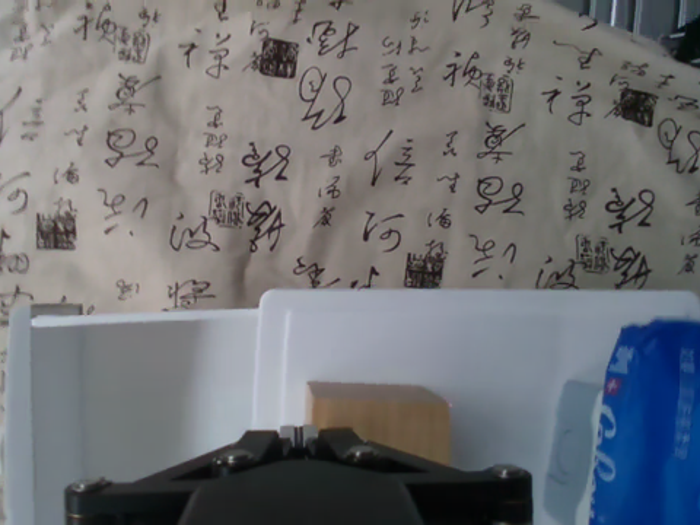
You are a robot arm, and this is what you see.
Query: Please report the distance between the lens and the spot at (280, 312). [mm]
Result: 337 mm
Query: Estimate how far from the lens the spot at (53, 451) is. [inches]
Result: 14.3 in
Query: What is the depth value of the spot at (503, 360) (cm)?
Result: 34.8 cm
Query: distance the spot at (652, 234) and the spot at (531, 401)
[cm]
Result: 28.9 cm
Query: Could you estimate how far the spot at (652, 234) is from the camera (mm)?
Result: 570 mm
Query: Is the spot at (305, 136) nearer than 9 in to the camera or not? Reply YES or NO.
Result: NO
